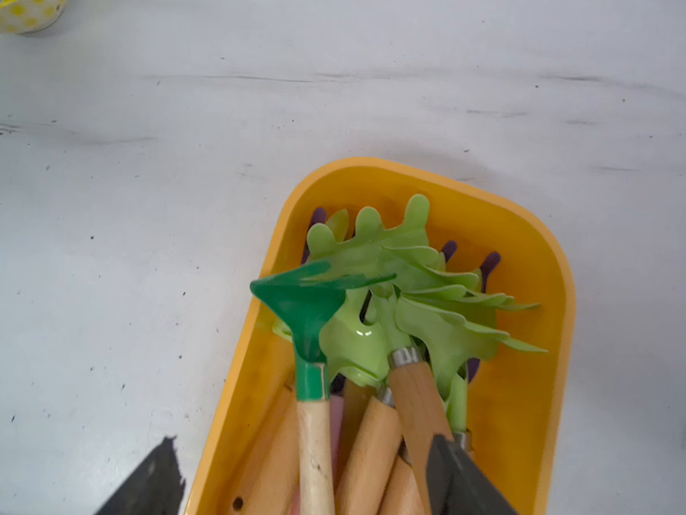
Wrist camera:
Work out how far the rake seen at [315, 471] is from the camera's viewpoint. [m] The rake seen at [315, 471] sits about 0.180 m away.
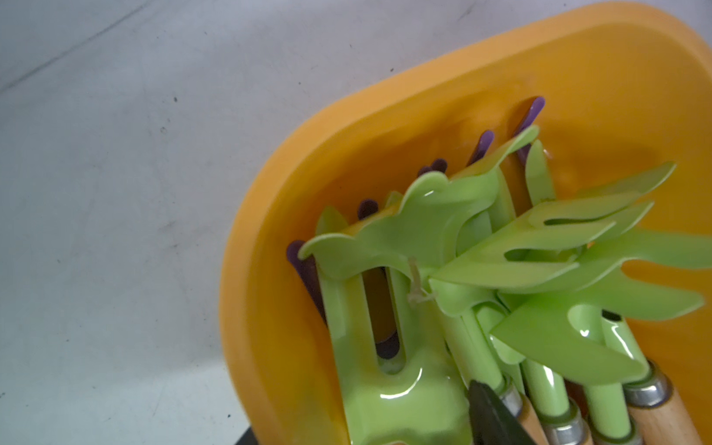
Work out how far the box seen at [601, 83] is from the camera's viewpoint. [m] The box seen at [601, 83] sits about 0.091 m away.
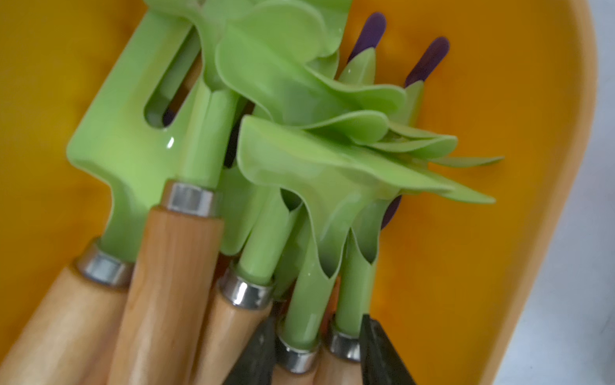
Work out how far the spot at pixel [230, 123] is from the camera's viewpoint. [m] The spot at pixel [230, 123] sits about 0.089 m away.
